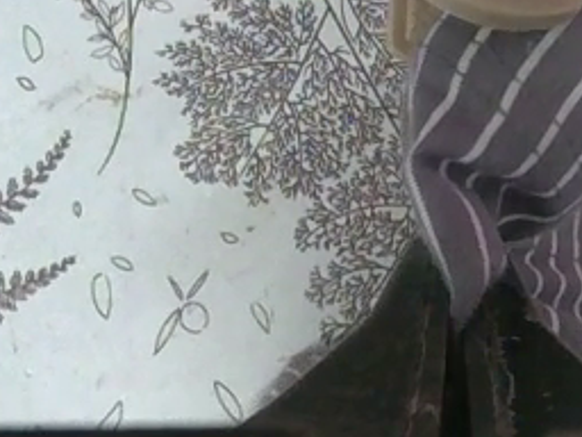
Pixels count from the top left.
Question: If I'm looking through this camera, how far away is the spot at (164, 233)?
A. 23.6 cm
B. 12.4 cm
Answer: A

Question: Relative to the camera, is the spot at (530, 347) nearer than the spot at (289, 274)?
A. Yes
B. No
Answer: A

Question: How far into the scene is the spot at (458, 394), counting from the camera?
A. 12.5 cm
B. 8.9 cm
Answer: B

